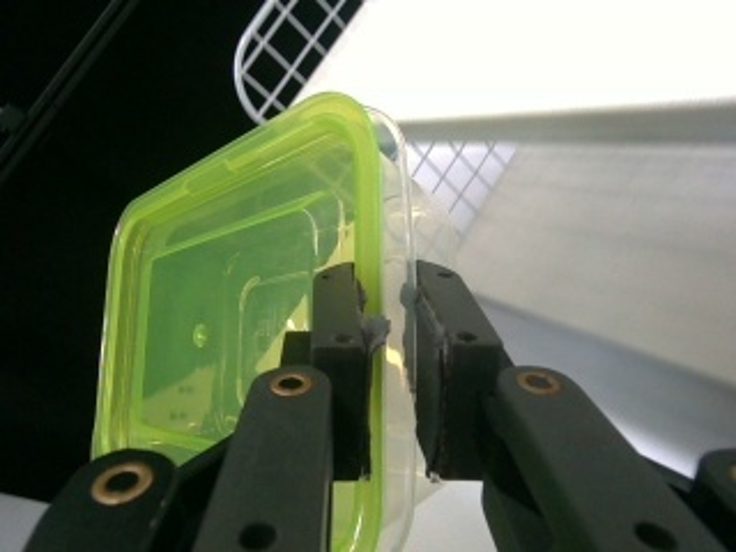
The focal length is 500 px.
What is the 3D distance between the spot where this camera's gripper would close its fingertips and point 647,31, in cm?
10.3

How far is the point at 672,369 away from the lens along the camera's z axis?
11.16 inches

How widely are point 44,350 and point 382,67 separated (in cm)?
112.4

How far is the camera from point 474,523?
31.4 centimetres

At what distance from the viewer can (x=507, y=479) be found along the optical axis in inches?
2.75

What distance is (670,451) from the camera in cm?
26.3

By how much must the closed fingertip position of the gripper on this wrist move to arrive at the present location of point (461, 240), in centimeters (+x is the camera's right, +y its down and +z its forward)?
(7.8, -3.7, 32.8)

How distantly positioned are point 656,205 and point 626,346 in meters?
0.097

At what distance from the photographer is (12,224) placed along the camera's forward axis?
96.4 centimetres

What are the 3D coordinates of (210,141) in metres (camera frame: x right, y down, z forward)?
(-0.367, -0.313, 1.141)

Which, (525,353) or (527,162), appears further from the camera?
(527,162)

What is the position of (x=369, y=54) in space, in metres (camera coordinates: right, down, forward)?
(0.000, -0.126, 0.283)

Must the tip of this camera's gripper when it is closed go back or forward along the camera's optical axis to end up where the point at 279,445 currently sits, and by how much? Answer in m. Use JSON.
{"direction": "back", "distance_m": 0.054}

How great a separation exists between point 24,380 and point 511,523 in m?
1.283

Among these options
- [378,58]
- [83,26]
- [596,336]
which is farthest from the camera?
[83,26]

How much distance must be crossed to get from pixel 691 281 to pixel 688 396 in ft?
0.207

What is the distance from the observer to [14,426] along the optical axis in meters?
1.084

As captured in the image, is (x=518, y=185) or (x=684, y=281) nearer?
(x=684, y=281)

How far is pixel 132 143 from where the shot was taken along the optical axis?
41.32 inches

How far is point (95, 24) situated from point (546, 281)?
101.6 cm

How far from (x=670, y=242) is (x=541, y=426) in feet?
0.960

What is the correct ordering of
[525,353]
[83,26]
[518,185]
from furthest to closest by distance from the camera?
[83,26] > [518,185] > [525,353]

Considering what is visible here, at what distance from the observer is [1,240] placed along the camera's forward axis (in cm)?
96.1

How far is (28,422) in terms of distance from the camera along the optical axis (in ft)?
3.597

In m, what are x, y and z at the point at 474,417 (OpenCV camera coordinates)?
(0.017, 0.022, 0.079)

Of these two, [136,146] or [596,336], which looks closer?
[596,336]

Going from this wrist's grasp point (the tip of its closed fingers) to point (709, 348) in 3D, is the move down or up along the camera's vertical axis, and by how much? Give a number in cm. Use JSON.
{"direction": "down", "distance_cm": 3.0}
